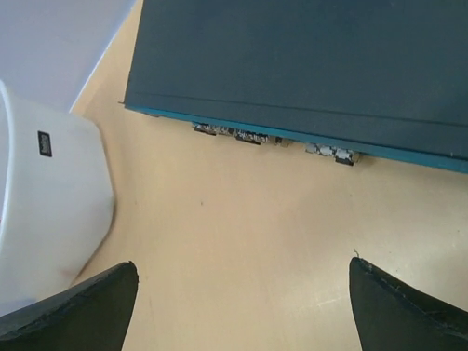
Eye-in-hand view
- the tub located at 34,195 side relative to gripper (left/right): left
